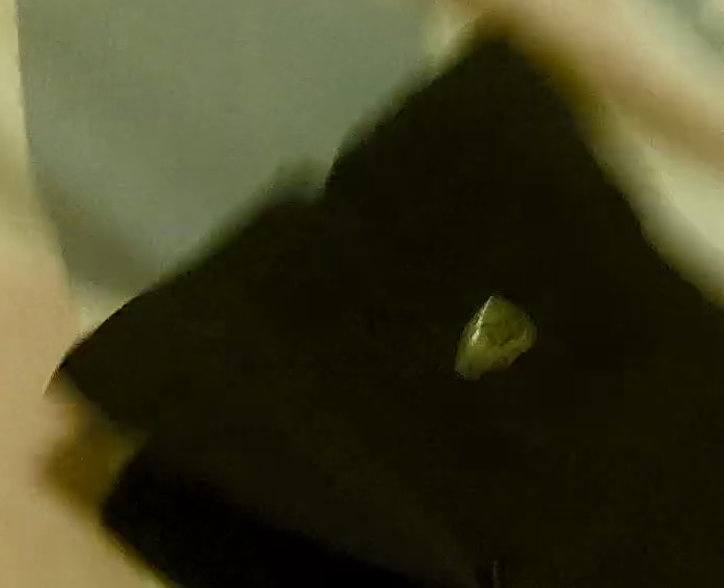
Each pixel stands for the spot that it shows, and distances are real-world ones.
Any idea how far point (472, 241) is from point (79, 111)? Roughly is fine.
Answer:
Around 10 centimeters
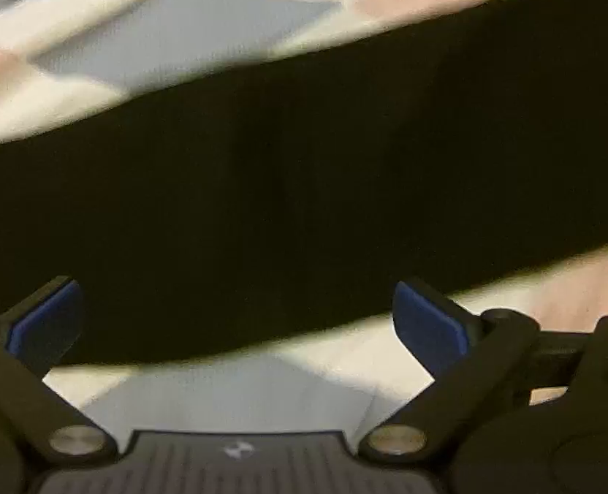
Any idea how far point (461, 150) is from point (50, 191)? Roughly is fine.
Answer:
Around 25 centimeters
